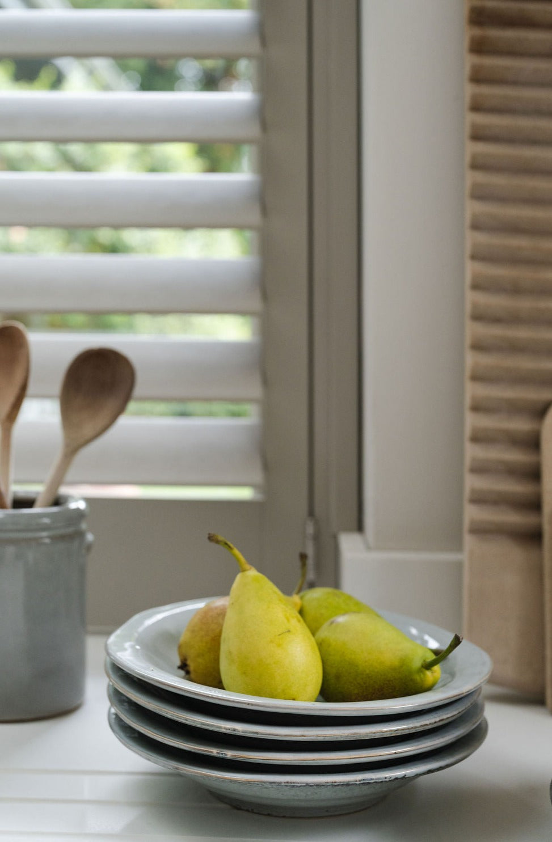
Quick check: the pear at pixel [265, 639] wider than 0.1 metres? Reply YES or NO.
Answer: NO
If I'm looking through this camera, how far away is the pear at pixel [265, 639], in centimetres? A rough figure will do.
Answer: 71 centimetres
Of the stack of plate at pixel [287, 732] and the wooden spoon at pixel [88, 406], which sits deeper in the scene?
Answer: the wooden spoon
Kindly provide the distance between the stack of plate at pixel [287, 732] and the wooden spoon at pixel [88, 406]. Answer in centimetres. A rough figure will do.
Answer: 33 centimetres
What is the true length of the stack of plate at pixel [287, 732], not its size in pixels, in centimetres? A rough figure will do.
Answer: 21 centimetres
